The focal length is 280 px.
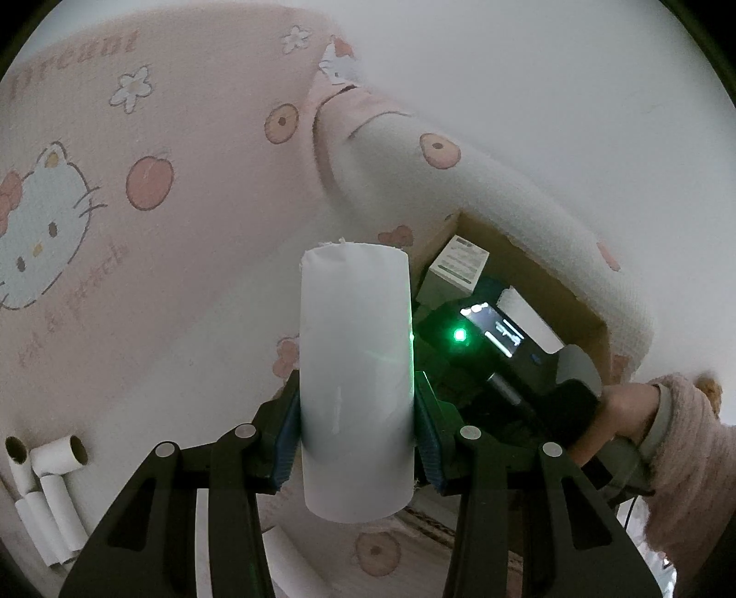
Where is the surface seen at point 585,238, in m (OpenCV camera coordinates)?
(0.279, -0.086, 0.272)

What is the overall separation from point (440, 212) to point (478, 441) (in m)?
0.316

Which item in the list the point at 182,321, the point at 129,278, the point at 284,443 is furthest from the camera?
the point at 182,321

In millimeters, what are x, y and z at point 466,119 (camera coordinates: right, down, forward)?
(150, -279, 336)

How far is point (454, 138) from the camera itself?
0.321 meters

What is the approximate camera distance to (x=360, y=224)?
1.363 ft

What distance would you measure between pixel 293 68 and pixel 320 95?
2.79 inches

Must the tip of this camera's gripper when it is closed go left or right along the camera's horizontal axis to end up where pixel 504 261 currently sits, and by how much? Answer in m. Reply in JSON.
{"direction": "right", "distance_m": 0.168}

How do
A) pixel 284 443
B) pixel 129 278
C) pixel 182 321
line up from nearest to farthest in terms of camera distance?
pixel 284 443, pixel 129 278, pixel 182 321

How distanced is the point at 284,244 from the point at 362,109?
0.234m

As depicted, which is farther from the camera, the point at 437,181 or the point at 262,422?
the point at 437,181

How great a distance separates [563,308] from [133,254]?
532 millimetres

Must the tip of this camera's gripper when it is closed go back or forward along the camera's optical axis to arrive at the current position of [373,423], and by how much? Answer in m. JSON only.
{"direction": "back", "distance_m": 0.038}

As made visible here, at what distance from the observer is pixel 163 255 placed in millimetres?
287

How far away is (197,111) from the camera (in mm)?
246

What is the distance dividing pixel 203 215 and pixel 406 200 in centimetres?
27.1

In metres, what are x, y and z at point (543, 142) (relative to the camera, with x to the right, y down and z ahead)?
(0.259, -0.236, 0.299)

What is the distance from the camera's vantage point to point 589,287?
267 millimetres

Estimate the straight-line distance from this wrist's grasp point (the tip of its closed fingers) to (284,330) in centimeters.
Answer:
26.8

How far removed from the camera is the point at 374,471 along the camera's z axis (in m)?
0.089

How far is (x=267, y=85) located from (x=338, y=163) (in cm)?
17.0

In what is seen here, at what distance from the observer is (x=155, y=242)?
0.272 metres

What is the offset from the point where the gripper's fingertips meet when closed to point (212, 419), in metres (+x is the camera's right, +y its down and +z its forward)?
(-0.182, 0.100, 0.153)

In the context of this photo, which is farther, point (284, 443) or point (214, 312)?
point (214, 312)

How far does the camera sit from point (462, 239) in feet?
1.027

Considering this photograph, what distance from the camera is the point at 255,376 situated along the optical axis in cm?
33.0

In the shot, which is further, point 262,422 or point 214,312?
point 214,312
